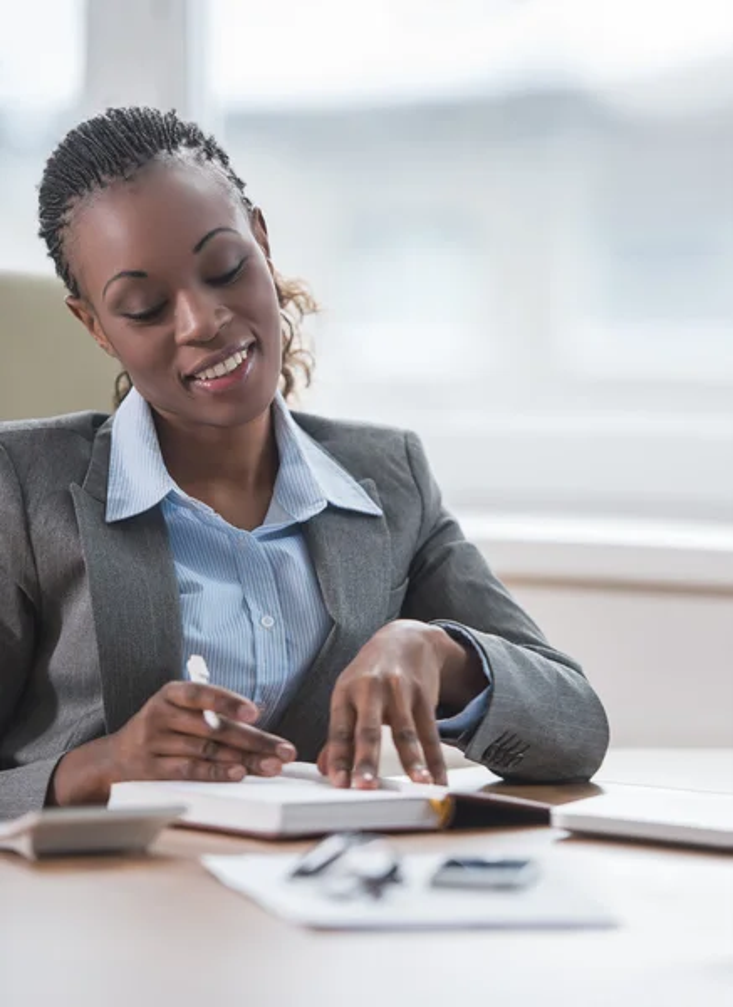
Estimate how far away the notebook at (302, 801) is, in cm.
173.0
